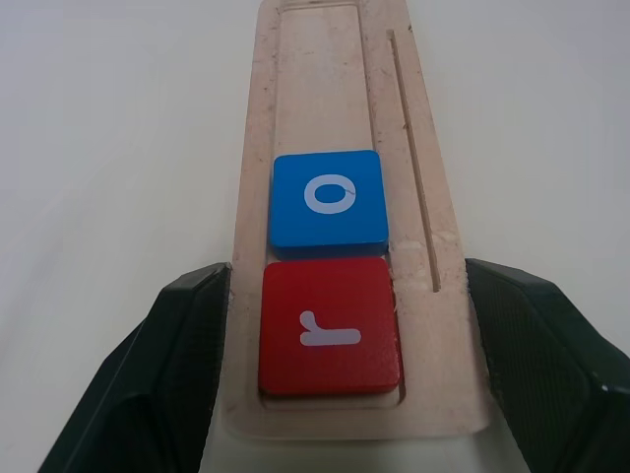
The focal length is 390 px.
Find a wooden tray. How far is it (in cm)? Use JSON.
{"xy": [338, 84], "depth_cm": 13.8}
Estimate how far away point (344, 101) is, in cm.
13.4
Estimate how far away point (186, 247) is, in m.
0.13
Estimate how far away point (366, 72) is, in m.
0.14
